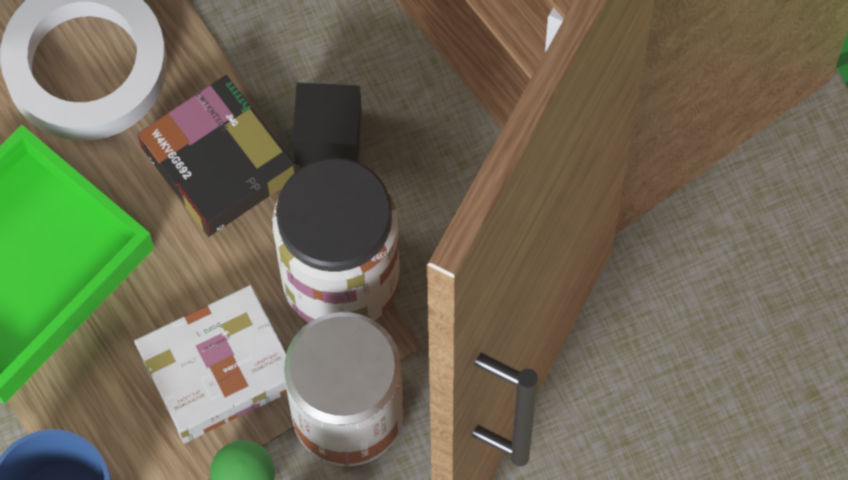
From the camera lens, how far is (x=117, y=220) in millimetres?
1868

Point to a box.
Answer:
(215, 363)

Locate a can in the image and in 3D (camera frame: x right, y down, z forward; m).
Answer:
(344, 388), at (-0.050, 0.093, 1.739)

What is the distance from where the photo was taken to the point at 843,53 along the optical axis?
2.923 meters

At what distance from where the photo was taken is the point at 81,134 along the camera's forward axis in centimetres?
190.5

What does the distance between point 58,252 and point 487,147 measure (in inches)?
11.94

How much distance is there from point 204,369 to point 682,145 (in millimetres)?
348

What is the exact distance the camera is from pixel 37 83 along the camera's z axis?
6.332 feet

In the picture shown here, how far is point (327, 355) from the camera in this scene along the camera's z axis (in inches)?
68.76

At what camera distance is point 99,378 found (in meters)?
1.857

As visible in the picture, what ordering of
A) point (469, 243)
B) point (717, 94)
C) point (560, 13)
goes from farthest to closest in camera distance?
point (717, 94) → point (560, 13) → point (469, 243)

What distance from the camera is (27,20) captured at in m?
1.920

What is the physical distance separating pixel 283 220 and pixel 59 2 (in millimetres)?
282

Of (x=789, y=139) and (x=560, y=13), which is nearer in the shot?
(x=560, y=13)

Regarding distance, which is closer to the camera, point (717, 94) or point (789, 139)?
point (717, 94)

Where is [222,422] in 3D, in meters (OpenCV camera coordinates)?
(-0.134, 0.121, 1.840)

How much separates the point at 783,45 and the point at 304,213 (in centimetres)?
32.6

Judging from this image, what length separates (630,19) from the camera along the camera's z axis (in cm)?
144.2

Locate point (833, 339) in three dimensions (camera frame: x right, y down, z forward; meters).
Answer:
(0.276, 0.067, 1.866)
